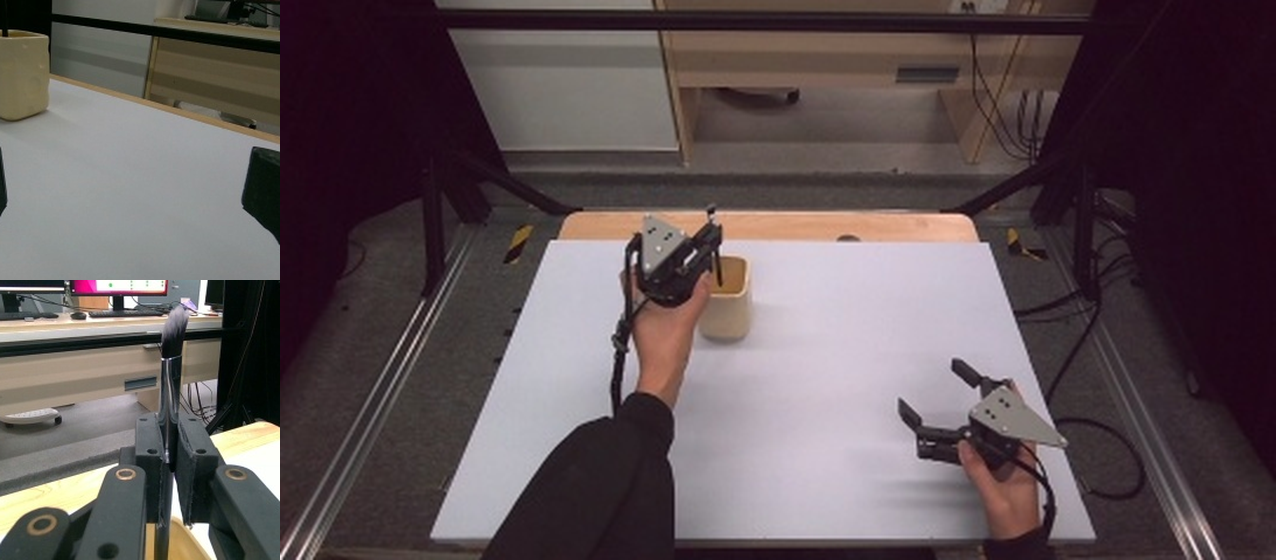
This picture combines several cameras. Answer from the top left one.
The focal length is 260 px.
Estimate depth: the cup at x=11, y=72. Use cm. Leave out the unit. 29.7
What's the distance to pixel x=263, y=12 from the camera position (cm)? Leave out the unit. 186.0
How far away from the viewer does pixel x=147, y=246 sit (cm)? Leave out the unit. 18.9
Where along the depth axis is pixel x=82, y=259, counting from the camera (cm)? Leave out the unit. 16.8
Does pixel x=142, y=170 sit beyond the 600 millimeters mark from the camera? no
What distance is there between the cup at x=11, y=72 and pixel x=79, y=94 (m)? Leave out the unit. 0.184
